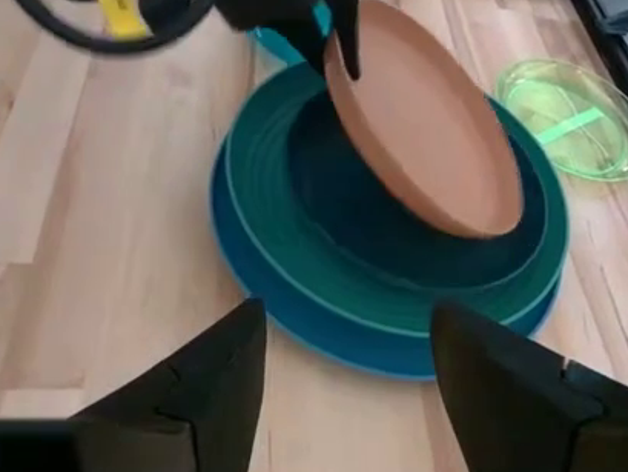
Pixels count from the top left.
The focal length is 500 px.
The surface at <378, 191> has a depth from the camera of 0.35 m.
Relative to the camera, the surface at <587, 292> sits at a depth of 0.38 m.
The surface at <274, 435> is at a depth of 0.28 m.
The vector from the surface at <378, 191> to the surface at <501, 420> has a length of 0.28 m.
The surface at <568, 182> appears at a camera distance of 0.44 m.
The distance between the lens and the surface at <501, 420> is 0.08 m.
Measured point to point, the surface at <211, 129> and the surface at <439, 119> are 0.18 m apart.
